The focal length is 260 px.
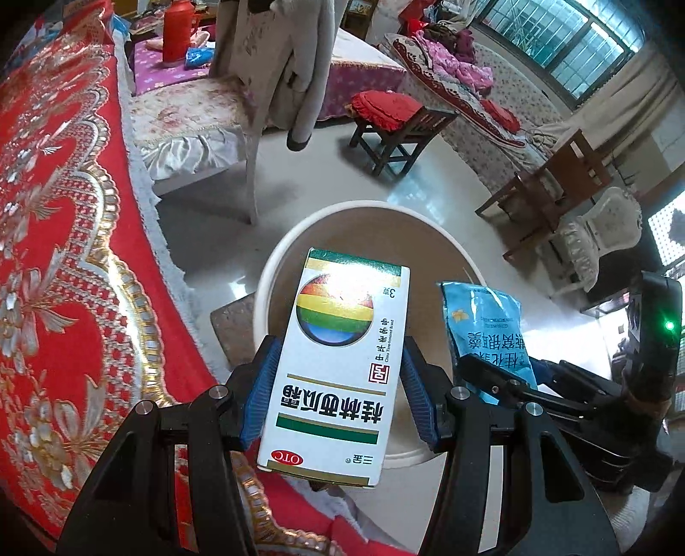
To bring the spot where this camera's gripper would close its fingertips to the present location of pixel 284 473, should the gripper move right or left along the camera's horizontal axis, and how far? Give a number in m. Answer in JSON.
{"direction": "left", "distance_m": 0.021}

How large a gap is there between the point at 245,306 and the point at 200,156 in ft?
1.354

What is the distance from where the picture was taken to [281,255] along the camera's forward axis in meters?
0.217

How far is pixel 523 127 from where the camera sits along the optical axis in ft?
5.358

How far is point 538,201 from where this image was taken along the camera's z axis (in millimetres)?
1231

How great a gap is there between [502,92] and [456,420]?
2.814 m

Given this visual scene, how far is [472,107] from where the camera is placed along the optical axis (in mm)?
1478

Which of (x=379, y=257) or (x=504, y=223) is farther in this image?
(x=504, y=223)

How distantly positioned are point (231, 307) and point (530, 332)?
65.64 inches

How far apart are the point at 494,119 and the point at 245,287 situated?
6.966 feet

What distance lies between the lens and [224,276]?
0.904m

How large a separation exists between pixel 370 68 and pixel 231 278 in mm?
1323

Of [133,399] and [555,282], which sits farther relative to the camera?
[555,282]

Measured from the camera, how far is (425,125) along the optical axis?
3.408 feet

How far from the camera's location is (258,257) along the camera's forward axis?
975 mm

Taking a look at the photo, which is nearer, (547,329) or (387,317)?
(387,317)

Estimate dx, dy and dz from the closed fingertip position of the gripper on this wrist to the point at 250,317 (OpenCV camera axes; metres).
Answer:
(-0.154, 0.030, 0.307)

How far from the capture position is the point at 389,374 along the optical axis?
0.103 m

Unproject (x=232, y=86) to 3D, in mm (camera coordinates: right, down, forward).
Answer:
(-346, -629, 634)

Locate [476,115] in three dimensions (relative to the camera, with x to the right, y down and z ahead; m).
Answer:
(1.019, -1.221, 1.487)

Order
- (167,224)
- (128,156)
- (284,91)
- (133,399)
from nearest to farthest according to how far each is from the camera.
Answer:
(133,399), (128,156), (284,91), (167,224)

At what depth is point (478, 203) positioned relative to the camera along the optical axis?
5.307 ft

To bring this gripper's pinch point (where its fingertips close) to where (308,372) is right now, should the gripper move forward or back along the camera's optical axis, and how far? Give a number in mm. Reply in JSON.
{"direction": "back", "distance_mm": 30}

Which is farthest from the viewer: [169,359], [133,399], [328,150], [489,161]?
[489,161]

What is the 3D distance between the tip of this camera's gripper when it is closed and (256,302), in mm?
93

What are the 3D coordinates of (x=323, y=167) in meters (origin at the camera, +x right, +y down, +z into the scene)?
(-0.076, -0.568, 1.247)

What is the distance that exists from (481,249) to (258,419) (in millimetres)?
1634
